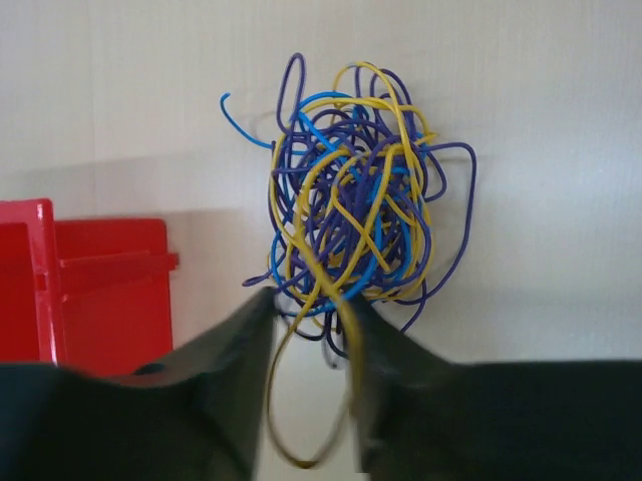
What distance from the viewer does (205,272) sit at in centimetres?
23.1

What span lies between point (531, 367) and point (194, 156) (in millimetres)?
224

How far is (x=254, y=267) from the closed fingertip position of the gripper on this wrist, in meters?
0.077

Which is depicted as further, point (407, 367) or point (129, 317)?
point (129, 317)

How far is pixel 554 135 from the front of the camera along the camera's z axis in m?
0.164

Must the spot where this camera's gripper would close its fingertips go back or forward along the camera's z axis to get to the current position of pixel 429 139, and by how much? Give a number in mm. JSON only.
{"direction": "forward", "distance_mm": 22}

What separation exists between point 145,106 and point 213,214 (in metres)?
0.081

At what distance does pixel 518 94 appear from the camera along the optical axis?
6.59 inches

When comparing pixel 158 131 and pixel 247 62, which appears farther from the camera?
pixel 158 131

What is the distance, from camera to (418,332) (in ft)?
0.620

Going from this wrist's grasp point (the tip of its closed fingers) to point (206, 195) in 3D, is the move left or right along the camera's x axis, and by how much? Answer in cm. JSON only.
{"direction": "left", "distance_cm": 6.2}

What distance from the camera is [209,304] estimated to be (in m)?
0.231

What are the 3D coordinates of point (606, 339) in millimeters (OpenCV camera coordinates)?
(117, 40, 162)

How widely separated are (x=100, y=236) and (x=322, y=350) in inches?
4.93

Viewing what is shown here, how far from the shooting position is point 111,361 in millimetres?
199

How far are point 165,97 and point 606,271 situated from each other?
242mm

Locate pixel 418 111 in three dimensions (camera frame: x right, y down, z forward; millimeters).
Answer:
(42, -58, 175)

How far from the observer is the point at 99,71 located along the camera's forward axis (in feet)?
0.820

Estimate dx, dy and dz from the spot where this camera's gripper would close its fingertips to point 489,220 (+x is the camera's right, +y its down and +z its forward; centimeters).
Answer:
(7.9, -2.9, 2.6)

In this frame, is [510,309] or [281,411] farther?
[281,411]

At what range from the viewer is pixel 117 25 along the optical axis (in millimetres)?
242

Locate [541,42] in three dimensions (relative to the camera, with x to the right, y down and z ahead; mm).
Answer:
(91, -84, 163)

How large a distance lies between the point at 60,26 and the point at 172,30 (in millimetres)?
93

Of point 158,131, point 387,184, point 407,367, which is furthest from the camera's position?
point 158,131

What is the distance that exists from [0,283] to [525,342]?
0.982ft

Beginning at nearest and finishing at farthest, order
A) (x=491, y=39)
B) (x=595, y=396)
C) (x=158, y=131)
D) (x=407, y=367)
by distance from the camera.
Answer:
(x=595, y=396), (x=407, y=367), (x=491, y=39), (x=158, y=131)

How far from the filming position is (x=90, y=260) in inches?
7.26
